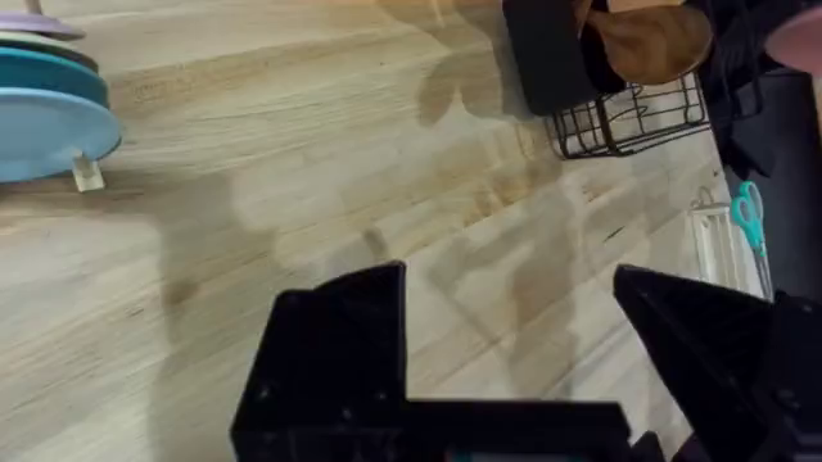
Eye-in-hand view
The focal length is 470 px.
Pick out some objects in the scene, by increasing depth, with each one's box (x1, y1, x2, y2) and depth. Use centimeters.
blue plate: [0, 47, 108, 108], 23.3 cm
purple plate: [0, 13, 85, 40], 24.1 cm
blue plate: [0, 89, 121, 182], 27.1 cm
wooden spoon: [587, 5, 713, 85], 38.3 cm
teal scissors: [731, 181, 773, 300], 74.4 cm

